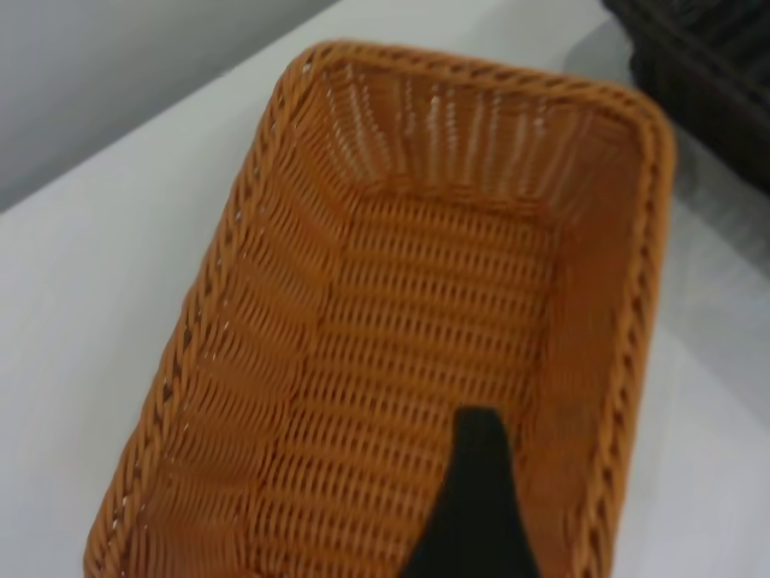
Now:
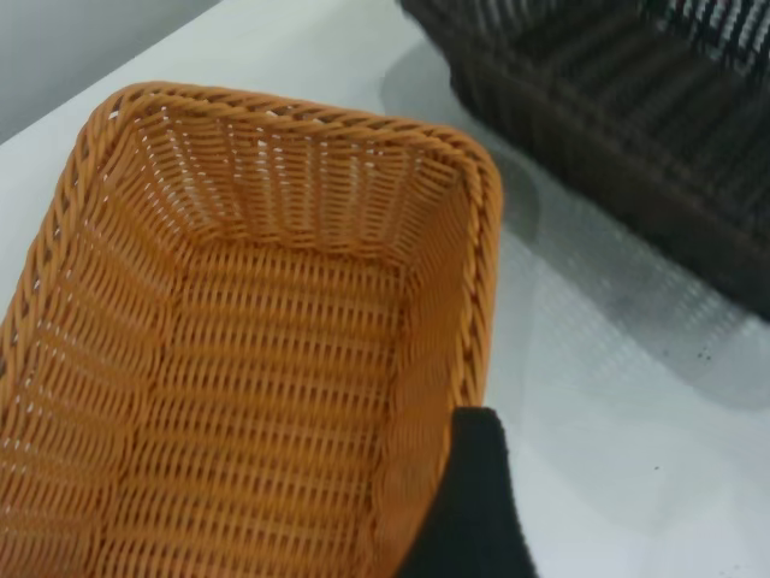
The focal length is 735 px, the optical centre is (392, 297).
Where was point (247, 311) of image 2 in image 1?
[407, 258]
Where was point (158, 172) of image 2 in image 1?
[336, 125]
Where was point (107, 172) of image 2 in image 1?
[298, 121]
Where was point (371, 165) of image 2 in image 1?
[539, 123]
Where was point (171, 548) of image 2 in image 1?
[336, 465]
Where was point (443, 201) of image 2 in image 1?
[609, 159]
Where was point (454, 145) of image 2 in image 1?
[626, 102]
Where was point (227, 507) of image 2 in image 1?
[387, 433]
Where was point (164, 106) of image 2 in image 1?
[350, 62]
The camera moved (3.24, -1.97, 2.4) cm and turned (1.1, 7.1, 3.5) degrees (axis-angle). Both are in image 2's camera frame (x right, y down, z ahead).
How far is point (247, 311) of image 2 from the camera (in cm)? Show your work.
Match in image 1: (407, 258)
Lens distortion: small
Without the rotation = (407, 258) rotated by (-1.1, -7.1, -3.5) degrees = (314, 274)
Shift in x = 314 − 247 = 67 px
Pixels from centre = 314 − 392 = -78 px
Depth = (focal length × move right − pixels from centre × move ahead) ÷ shift = (735 × 3.24 − (-78) × 2.4) ÷ 67 = (2381.4 − (-187.2)) ÷ 67 = 2568.6 ÷ 67 = 38.3 cm
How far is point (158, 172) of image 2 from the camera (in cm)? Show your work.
Match in image 1: (336, 125)
Lens distortion: small
Without the rotation = (336, 125) rotated by (-1.1, -7.1, -3.5) degrees = (233, 143)
Shift in x = 233 − 158 = 75 px
Pixels from centre = 233 − 392 = -159 px
Depth = (focal length × move right − pixels from centre × move ahead) ÷ shift = (735 × 3.24 − (-159) × 2.4) ÷ 75 = (2381.4 − (-381.6)) ÷ 75 = 2763 ÷ 75 = 36.8 cm
